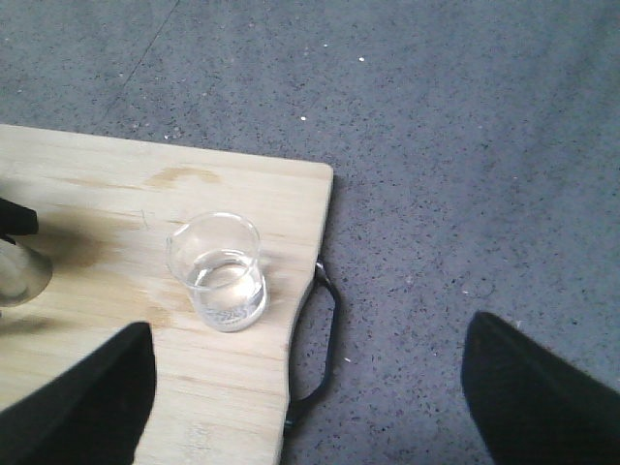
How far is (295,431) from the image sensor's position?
0.884 ft

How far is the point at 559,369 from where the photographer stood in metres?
0.088

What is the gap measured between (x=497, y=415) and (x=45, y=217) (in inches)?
13.09

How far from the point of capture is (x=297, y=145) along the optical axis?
0.401 metres

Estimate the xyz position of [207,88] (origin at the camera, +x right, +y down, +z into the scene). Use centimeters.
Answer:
(-9.9, -12.5, 44.6)

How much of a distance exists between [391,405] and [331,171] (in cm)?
16.9

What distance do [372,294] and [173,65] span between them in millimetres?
307

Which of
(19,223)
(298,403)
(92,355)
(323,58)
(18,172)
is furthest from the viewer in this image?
(323,58)

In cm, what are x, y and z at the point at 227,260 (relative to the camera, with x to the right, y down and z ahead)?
(-5.2, 2.3, 28.3)

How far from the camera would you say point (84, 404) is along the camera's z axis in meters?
0.082

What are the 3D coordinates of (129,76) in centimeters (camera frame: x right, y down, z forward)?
(-17.7, -14.0, 45.8)

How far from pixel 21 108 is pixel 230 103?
0.616 ft

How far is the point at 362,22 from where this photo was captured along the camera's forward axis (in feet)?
1.660

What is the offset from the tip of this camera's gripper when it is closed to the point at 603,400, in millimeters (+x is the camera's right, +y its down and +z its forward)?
(46, -3, -40)

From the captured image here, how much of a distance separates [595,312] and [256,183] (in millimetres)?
245

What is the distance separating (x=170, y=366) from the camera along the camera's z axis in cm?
27.4

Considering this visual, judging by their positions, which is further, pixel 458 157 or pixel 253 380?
pixel 458 157

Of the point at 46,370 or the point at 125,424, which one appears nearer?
the point at 125,424

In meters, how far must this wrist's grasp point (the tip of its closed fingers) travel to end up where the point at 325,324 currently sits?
0.193

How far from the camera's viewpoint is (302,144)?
1.319 feet

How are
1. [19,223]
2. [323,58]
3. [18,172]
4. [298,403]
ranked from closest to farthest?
[298,403]
[19,223]
[18,172]
[323,58]

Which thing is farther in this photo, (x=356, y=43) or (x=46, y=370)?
(x=356, y=43)

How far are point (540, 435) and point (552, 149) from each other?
360 mm

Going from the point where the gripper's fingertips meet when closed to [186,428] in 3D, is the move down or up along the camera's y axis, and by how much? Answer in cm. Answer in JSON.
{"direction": "down", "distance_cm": 7.8}

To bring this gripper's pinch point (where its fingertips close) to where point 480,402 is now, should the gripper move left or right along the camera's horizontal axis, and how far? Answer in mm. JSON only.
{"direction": "right", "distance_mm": 37}

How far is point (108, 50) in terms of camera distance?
0.482m

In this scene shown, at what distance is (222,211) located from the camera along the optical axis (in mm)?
339
